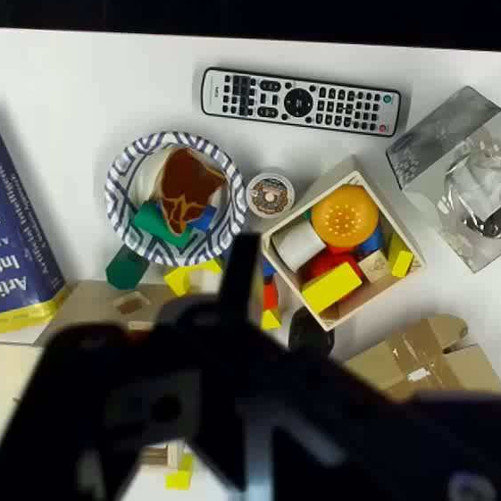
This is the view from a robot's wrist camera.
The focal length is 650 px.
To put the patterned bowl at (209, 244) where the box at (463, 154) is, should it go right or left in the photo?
Right
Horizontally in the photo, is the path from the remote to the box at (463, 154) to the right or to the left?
Right
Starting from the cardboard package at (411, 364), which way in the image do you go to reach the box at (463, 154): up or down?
Up
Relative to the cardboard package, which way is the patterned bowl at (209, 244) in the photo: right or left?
Left
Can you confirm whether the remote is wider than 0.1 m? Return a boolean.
False
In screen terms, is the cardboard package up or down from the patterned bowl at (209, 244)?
Down
